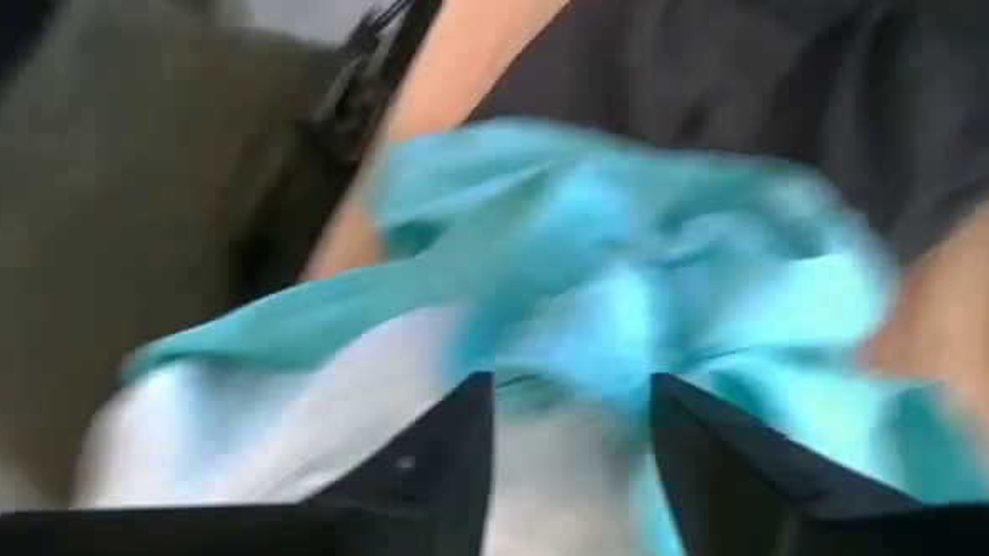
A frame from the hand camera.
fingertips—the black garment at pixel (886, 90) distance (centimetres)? ~28.9cm
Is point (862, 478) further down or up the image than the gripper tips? Down
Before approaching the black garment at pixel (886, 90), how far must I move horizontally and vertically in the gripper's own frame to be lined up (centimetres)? 18.2cm to the right, 6.1cm up
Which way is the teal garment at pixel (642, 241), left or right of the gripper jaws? Right
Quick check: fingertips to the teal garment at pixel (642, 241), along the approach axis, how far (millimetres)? ~163mm
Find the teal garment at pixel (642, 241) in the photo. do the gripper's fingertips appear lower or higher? Lower
